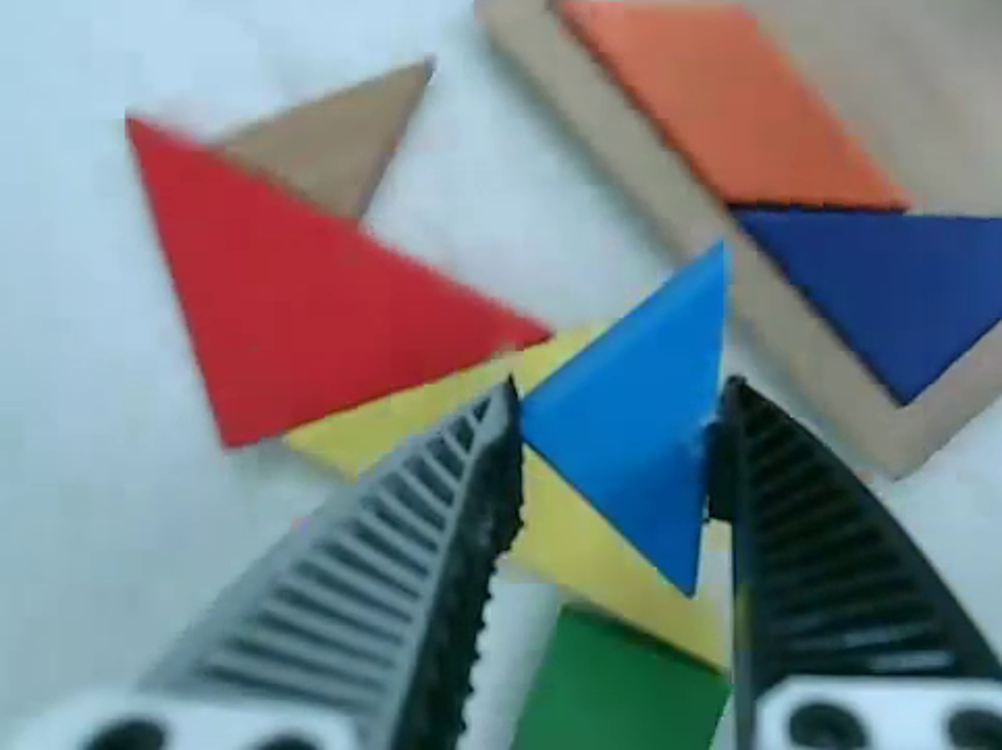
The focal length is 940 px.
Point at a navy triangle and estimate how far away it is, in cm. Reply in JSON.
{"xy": [915, 285], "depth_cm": 17.5}
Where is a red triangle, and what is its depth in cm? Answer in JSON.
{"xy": [279, 271], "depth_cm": 18.3}
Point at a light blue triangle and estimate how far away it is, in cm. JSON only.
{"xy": [635, 379], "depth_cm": 11.3}
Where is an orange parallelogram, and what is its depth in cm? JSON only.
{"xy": [728, 106], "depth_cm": 17.8}
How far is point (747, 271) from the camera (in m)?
0.179
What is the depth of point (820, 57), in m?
0.182
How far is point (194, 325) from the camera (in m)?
0.185
